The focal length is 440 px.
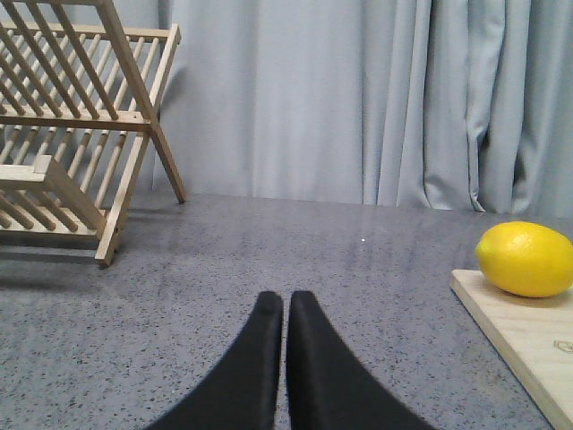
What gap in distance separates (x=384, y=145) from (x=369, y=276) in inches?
13.35

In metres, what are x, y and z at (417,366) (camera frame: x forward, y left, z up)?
(0.313, -0.092, -0.119)

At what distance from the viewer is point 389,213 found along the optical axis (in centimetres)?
71.8

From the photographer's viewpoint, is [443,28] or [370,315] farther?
[443,28]

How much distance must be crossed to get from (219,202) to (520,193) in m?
0.509

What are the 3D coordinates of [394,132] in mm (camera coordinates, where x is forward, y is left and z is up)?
(739, -179, 108)

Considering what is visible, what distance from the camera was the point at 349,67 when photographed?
2.378ft

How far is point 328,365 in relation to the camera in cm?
7.7

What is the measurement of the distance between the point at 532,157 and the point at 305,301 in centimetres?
75.4

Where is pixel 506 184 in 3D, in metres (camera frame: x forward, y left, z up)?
(0.745, -0.367, 0.022)

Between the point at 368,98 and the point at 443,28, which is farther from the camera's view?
the point at 368,98

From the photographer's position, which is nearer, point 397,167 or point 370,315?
point 370,315

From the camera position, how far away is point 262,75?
0.758 meters

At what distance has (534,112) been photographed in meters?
0.726

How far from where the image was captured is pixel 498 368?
316 millimetres

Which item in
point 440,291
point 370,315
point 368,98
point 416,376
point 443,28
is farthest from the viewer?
point 368,98

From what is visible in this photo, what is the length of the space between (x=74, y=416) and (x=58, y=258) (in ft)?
0.848

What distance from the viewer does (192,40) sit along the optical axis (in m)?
0.718

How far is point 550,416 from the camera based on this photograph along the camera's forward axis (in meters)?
0.260

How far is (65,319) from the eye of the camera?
13.95 inches

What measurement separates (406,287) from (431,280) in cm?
3.6

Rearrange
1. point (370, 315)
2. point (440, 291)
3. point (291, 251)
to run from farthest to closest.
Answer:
1. point (291, 251)
2. point (440, 291)
3. point (370, 315)

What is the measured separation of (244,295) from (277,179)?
1.306ft
